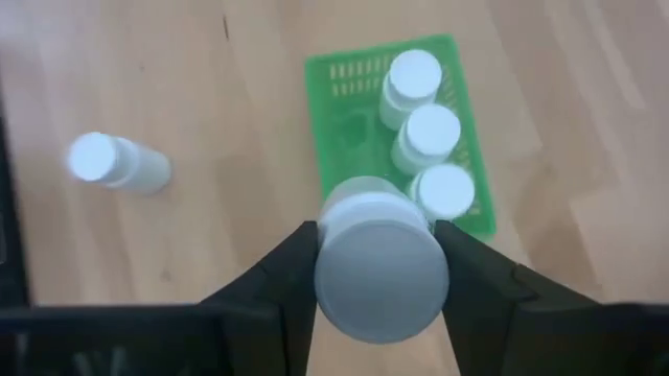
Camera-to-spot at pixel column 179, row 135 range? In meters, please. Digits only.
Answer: 0.312
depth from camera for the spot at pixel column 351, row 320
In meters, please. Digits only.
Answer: 0.091
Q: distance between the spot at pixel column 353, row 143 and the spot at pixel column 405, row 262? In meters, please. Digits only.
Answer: 0.221
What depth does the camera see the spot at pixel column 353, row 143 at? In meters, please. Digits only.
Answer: 0.301
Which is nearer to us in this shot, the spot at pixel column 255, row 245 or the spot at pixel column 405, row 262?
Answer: spot at pixel column 405, row 262
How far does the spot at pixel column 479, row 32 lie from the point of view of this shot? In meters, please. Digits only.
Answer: 0.310
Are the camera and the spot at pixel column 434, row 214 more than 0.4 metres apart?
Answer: no
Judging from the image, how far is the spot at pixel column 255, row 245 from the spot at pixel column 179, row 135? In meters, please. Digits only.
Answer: 0.125
